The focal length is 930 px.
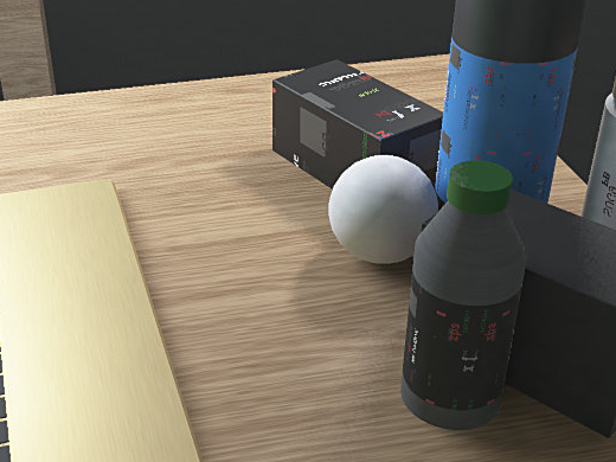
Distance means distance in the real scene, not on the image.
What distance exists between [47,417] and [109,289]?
0.12m

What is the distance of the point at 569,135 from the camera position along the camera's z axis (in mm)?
2341

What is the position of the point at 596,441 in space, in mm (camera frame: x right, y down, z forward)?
(155, 113, 516)

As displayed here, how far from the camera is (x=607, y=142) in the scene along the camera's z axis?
0.58 metres

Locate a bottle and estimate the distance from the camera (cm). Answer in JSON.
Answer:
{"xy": [463, 302], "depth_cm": 47.1}

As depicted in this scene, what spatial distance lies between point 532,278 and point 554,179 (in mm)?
264

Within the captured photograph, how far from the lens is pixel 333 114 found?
0.70 meters

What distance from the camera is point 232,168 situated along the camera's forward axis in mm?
756

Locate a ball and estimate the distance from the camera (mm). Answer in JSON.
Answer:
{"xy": [382, 209], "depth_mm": 602}

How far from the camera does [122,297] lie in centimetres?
59.1

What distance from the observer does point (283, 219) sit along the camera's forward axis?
2.277ft

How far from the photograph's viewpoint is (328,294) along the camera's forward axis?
619 mm

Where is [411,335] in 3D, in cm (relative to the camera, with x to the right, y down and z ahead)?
(5.5, 5.6, 50.7)

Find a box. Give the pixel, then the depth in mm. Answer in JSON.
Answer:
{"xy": [591, 314], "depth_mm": 490}

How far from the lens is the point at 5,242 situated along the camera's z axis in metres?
0.64

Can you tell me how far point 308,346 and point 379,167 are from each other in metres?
0.13

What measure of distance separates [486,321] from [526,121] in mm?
162
